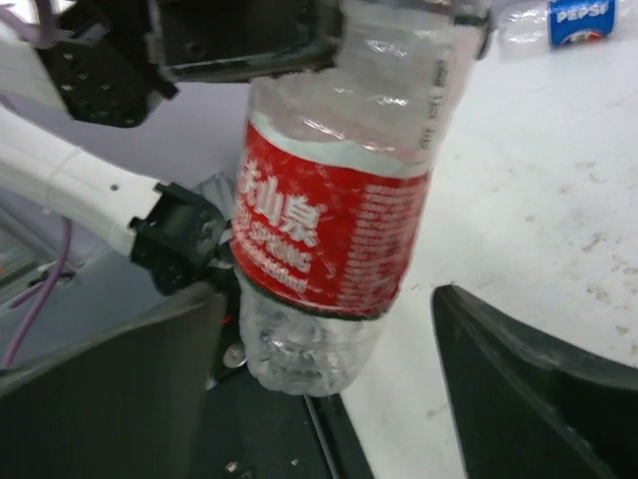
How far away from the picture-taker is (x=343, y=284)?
12.0 centimetres

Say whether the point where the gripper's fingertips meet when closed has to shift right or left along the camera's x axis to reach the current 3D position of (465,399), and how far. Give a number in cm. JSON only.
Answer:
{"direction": "right", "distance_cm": 3.6}

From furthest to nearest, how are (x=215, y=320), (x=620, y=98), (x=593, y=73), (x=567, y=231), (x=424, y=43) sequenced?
1. (x=593, y=73)
2. (x=620, y=98)
3. (x=567, y=231)
4. (x=215, y=320)
5. (x=424, y=43)

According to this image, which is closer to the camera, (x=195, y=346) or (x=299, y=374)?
(x=195, y=346)

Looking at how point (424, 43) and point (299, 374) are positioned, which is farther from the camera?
point (299, 374)

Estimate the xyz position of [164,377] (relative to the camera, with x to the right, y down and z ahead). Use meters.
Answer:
(-0.036, 0.032, 0.102)

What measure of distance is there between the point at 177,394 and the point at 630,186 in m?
0.439

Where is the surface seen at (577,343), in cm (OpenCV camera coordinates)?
(19.6, 7.9, 31.8)

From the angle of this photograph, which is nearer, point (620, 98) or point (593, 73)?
point (620, 98)

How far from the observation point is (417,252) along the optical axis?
445mm

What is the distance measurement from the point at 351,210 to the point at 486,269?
12.72 inches

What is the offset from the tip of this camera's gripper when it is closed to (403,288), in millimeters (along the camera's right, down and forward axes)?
(80, 30, 272)

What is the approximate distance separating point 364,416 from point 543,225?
0.796 ft

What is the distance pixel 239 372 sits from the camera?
0.431 meters

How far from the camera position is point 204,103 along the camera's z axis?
0.652m

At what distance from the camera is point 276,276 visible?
0.412 ft

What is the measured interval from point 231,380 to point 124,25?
31.9 centimetres

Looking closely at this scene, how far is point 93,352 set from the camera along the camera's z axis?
0.085 metres

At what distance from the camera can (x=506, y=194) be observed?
447 millimetres

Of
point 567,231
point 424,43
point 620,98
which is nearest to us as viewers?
point 424,43

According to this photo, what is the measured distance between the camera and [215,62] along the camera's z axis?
12.4 cm

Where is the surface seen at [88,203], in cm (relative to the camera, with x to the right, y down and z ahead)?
(-20.3, -3.2, 38.7)

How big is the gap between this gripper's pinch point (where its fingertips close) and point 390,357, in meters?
0.250

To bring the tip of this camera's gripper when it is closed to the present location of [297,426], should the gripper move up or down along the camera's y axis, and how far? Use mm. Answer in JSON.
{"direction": "down", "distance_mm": 141}

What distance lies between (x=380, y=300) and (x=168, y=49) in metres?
0.101

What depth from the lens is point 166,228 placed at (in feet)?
1.307

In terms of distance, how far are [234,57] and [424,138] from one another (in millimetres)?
56
